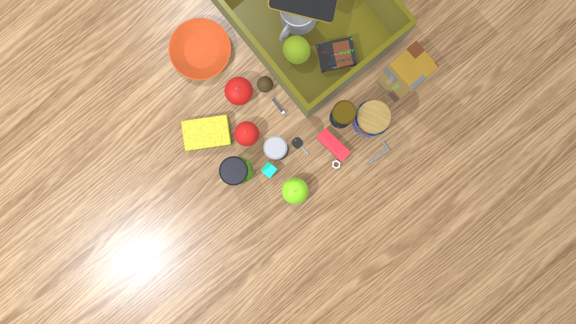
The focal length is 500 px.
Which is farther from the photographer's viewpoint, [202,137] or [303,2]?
[202,137]

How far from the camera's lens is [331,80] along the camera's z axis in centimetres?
122.9

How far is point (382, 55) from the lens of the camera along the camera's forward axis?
1164mm

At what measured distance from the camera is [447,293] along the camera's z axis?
1.22m

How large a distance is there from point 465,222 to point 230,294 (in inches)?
23.73

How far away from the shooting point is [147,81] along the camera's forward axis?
1.25 meters

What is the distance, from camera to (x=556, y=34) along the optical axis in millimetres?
1216

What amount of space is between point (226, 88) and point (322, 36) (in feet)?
0.88

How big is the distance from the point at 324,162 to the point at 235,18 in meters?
0.40

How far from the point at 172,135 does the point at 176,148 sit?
0.110ft

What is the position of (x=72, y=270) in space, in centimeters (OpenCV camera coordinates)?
(-53.6, 27.2, 124.8)

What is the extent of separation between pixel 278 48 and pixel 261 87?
0.11 m

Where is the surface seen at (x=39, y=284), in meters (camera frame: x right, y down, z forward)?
(-0.621, 0.306, 1.250)

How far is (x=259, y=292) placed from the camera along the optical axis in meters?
1.23

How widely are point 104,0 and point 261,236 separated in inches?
27.94

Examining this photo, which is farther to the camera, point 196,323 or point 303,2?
point 196,323

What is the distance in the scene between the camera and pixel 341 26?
1.23 meters

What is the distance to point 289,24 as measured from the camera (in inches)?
45.69

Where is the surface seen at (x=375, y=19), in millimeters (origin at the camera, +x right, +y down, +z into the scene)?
(214, -349, 1227)

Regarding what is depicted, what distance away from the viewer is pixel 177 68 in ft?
4.00

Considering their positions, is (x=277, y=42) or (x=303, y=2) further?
(x=277, y=42)
